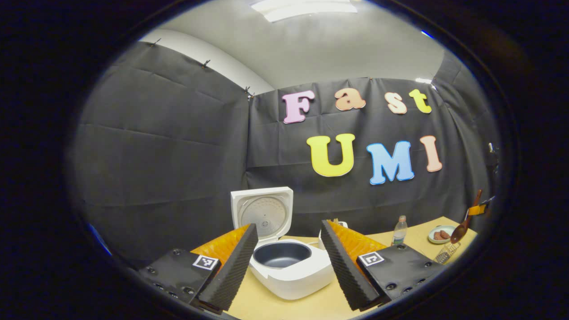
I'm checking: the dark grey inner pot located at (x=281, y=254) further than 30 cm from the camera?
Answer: Yes.
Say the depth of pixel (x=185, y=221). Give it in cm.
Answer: 62.7 cm.
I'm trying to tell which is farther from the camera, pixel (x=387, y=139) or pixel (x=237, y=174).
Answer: Pixel (x=237, y=174).
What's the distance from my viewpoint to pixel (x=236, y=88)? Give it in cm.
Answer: 118.0 cm.
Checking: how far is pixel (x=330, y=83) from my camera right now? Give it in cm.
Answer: 105.5 cm.
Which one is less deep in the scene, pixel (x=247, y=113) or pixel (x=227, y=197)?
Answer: Pixel (x=227, y=197).
